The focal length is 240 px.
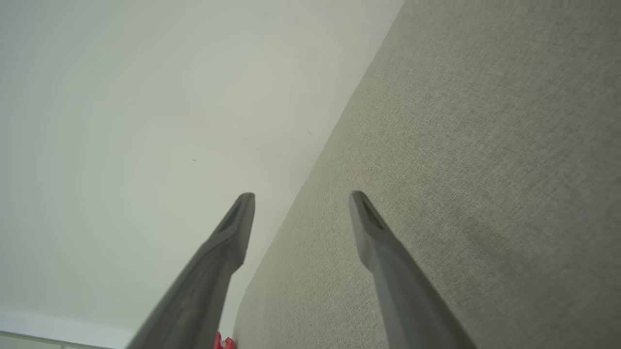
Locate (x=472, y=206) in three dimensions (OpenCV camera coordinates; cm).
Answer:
(9.9, 0.9, 14.4)

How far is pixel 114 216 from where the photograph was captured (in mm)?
707

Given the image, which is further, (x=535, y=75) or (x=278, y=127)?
(x=278, y=127)

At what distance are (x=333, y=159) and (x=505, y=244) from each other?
25.6 centimetres

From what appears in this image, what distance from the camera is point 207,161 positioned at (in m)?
0.63

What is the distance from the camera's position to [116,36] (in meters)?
0.46

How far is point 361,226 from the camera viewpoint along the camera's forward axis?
0.295 ft

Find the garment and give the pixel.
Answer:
(223, 343)

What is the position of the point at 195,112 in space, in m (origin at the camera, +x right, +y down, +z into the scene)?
(-0.272, -0.190, 0.558)

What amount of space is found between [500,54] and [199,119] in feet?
1.90

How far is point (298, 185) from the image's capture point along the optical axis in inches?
27.06

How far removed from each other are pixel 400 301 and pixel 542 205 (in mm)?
106

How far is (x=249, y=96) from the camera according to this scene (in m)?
0.55

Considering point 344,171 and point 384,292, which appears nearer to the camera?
point 384,292

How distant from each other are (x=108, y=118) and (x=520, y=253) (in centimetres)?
75.8

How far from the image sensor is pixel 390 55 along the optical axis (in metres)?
0.30

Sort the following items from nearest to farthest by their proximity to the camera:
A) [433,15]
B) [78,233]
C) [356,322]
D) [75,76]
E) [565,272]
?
1. [565,272]
2. [356,322]
3. [433,15]
4. [75,76]
5. [78,233]

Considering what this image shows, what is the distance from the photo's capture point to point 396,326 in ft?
0.20
